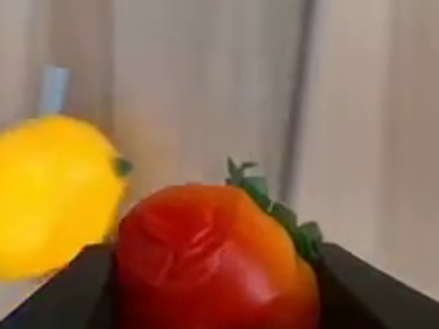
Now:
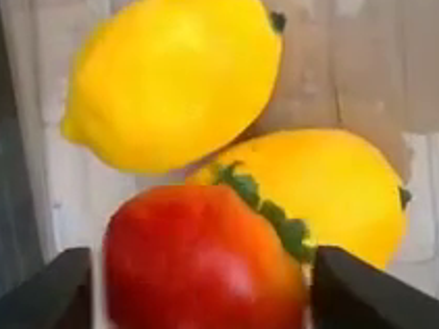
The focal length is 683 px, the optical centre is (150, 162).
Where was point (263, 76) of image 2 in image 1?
[99, 213]
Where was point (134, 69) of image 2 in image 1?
out of view
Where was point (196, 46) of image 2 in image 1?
[45, 182]
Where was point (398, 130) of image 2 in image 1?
hidden
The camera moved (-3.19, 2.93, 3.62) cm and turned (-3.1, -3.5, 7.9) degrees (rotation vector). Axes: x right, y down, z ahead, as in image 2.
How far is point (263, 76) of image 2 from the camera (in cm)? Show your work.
Match in image 1: (99, 213)
Lens distortion: small
Corrected for the turn = (99, 213) rotated by (3.1, 3.5, -7.9) degrees = (146, 180)
Disparity in x = 146 − 263 = -117 px
Pixels from centre = 146 − 150 = -4 px
Depth = (focal length × move right − pixels from centre × move ahead) / disparity = (683 × (-3.19) − (-4) × 3.62) / (-117) = (-2178.77 − (-14.48)) / (-117) = -2164.29 / (-117) = 18.5 cm
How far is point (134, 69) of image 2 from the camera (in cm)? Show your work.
Match in image 1: out of view, so can't triangulate
Depth ≈ 18.5 cm
